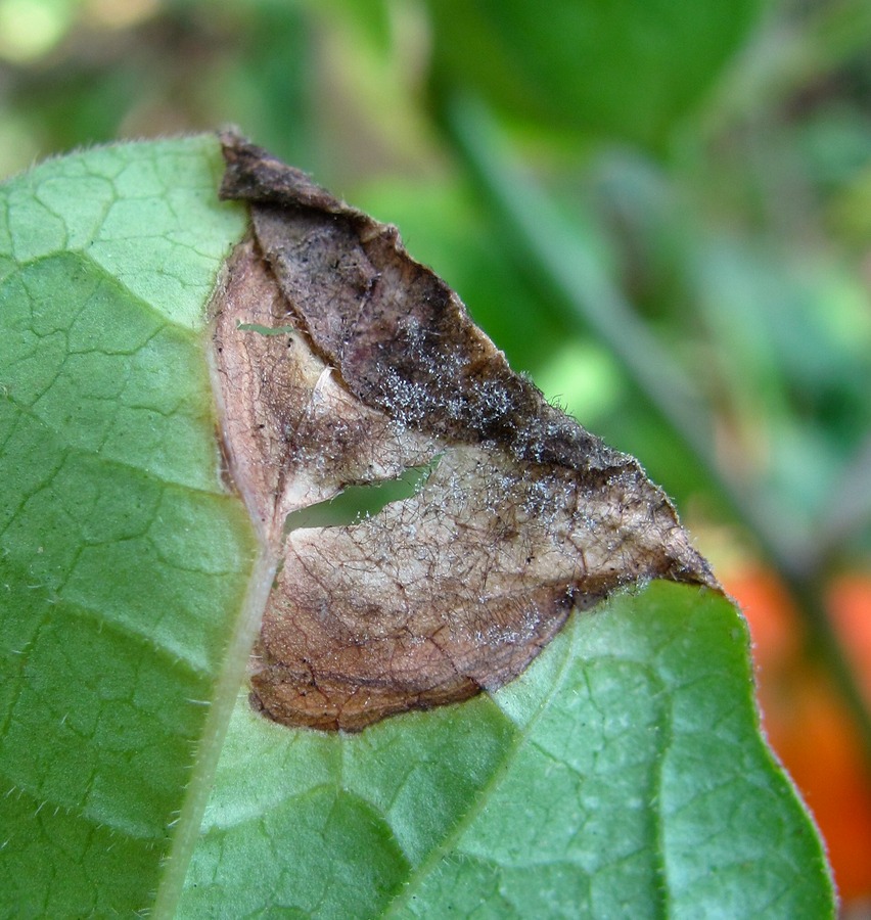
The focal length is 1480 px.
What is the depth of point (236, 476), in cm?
6.2
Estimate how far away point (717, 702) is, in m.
0.065
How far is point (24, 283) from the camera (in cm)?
6.4
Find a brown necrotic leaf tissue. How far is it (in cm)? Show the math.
Pixel: (380, 416)
Endpoints: (225, 138), (515, 674)
Apparent span = sqrt((515 - 225)^2 + (674 - 138)^2) = 609 px
True span: about 2.6 cm
Depth = focal length * true span / apparent span = 1480 * 2.6 / 609 = 6.3 cm
